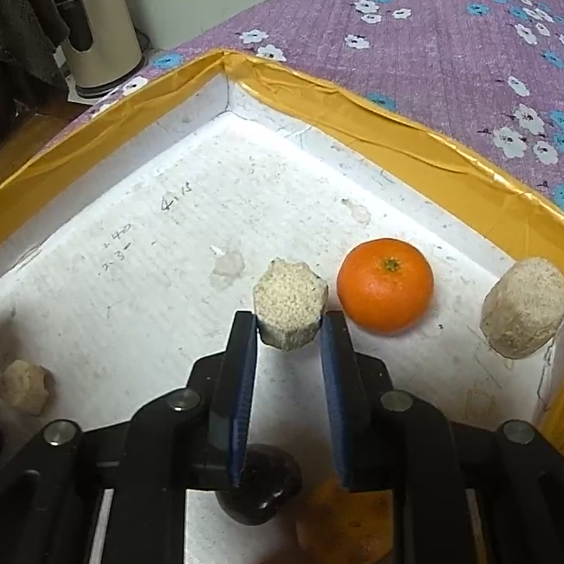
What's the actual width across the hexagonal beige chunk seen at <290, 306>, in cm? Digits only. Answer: 2.2
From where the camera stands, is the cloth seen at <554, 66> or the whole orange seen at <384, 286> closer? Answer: whole orange
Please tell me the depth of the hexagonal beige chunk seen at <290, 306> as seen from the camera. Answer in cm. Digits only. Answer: 11.9
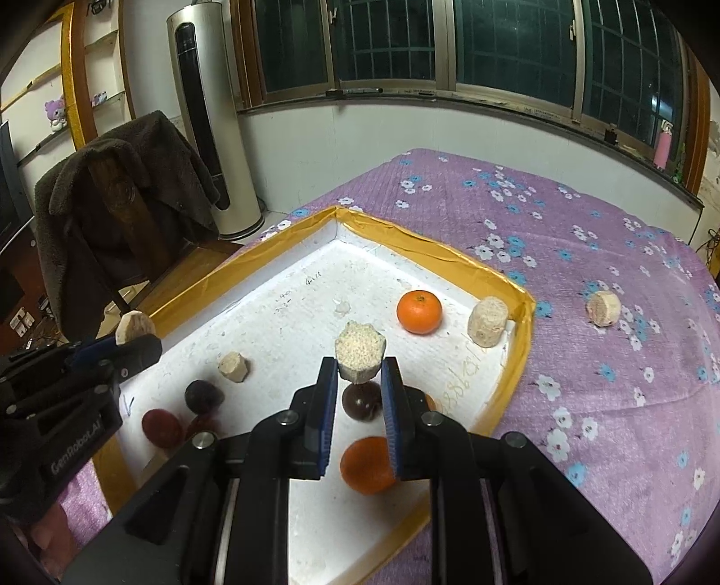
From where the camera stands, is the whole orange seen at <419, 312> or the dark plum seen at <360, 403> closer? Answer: dark plum
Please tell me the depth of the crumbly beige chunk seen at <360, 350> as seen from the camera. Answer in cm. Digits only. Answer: 12.0
